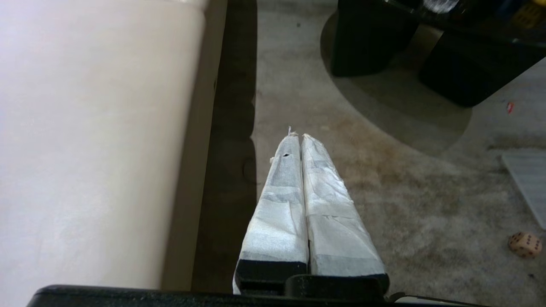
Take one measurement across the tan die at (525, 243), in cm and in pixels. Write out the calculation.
True span ~ 6.9 cm
Opposite edges: (525, 232), (525, 258)
Span in the image = 258 - 232 = 26 px
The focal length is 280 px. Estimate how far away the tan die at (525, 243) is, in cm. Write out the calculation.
Depth = focal length * true span / span in the image = 280 * 6.9 / 26 = 74.3 cm
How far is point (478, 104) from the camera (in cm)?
106.4
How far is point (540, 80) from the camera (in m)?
1.184
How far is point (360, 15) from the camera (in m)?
0.833
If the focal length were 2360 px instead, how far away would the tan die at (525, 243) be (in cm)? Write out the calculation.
Depth = focal length * true span / span in the image = 2360 * 6.9 / 26 = 626.3 cm
